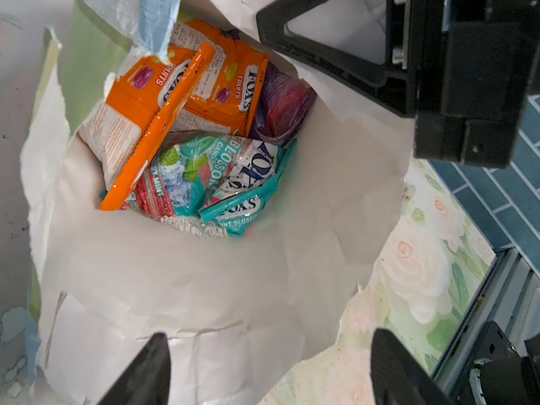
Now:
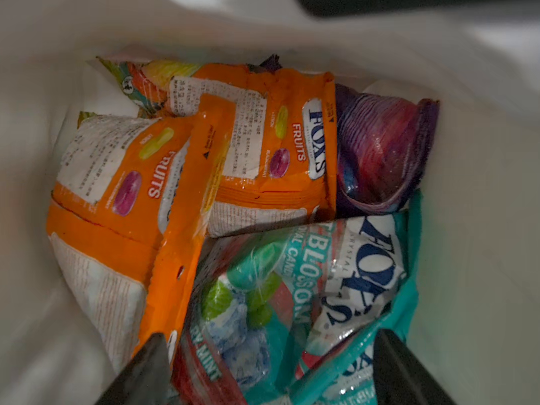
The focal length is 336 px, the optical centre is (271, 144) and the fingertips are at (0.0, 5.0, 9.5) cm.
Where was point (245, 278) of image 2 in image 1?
[189, 151]
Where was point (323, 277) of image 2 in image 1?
[232, 164]
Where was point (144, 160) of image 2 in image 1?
[156, 63]
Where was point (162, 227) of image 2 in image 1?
[159, 103]
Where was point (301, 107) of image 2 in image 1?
[245, 67]
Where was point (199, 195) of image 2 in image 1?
[184, 92]
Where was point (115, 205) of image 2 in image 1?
[133, 81]
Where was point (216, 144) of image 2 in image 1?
[201, 69]
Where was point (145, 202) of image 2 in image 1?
[153, 86]
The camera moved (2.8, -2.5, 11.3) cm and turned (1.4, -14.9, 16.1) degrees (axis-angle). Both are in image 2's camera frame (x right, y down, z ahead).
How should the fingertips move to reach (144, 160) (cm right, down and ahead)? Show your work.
In image 1: (156, 63)
Lens distortion: small
With the camera's turn undone = (156, 63) rotated by (-1.4, 14.9, -16.1) degrees = (231, 97)
Parallax in x = 231 − 144 = 87 px
Pixels from centre = 231 − 271 = -40 px
Depth = (focal length × move right − pixels from centre × move ahead) ÷ parallax = (336 × 2.8 − (-40) × 11.3) ÷ 87 = (940.8 − (-452)) ÷ 87 = 1392.8 ÷ 87 = 16.0 cm
Right of the camera = (x − centre x) × depth ÷ focal length = (144 − 271) × 16.0 ÷ 336 = -6.0 cm
Down from the camera = (y − centre y) × depth ÷ focal length = (160 − 144) × 16.0 ÷ 336 = 0.8 cm
Offset = (right, down, depth) − fingertips = (-6.0, 0.8, 16.0) − (0.0, 5.0, 9.5) = (-6.0, -4.2, 6.5) cm
Is that point where the fingertips would close? no
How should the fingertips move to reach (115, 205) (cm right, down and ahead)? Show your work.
In image 1: (133, 81)
Lens distortion: small
With the camera's turn undone = (133, 81) rotated by (-1.4, 14.9, -16.1) degrees = (217, 120)
Parallax in x = 217 − 115 = 102 px
Pixels from centre = 217 − 271 = -54 px
Depth = (focal length × move right − pixels from centre × move ahead) ÷ parallax = (336 × 2.8 − (-54) × 11.3) ÷ 102 = (940.8 − (-610.2)) ÷ 102 = 1551 ÷ 102 = 15.2 cm
Right of the camera ≈ -7.1 cm
Down from the camera ≈ 2.6 cm
Offset = (right, down, depth) − fingertips = (-7.1, 2.6, 15.2) − (0.0, 5.0, 9.5) = (-7.1, -2.4, 5.7) cm
Is that point where the fingertips would close? no
